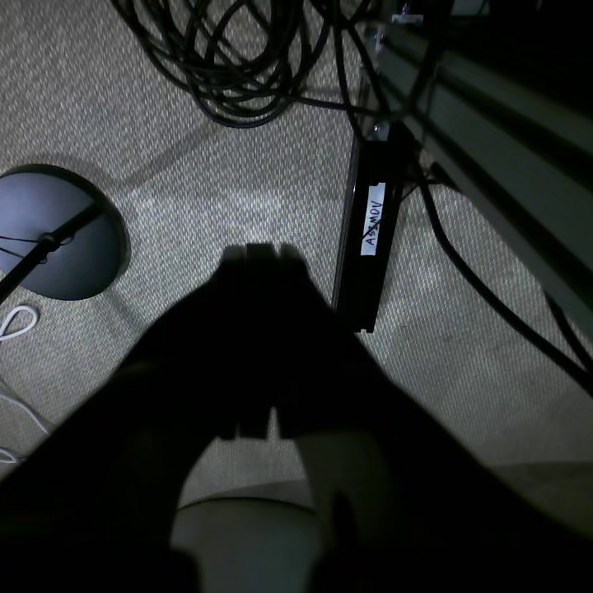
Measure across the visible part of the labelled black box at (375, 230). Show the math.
Physical size ≈ 8.0 cm
Edge pixels: (343, 224), (393, 234)
Size in the image = sqrt((393 - 343)^2 + (234 - 224)^2) = 51 px
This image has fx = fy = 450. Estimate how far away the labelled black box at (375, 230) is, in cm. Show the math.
Depth = focal length * physical size / size in the image = 450 * 8.0 / 51 = 70.6 cm
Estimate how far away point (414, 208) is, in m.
0.69
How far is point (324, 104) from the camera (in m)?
0.62
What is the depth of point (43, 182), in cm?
71.2
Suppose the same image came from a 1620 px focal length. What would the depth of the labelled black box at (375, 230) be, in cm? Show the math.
Depth = focal length * physical size / size in the image = 1620 * 8.0 / 51 = 254.1 cm
